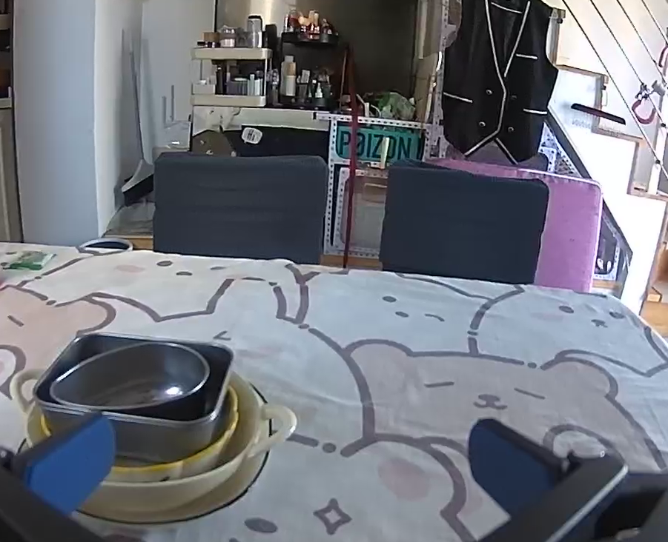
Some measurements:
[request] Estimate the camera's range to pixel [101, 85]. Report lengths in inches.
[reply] Roughly 88.0in
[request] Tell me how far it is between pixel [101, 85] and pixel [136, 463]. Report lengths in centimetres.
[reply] Roughly 232.2cm
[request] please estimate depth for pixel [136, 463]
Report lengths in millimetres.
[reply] Roughly 336mm
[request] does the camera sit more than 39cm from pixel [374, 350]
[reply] Yes
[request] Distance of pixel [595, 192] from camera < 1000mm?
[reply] No
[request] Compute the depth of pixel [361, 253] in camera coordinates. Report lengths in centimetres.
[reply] Roughly 245.2cm
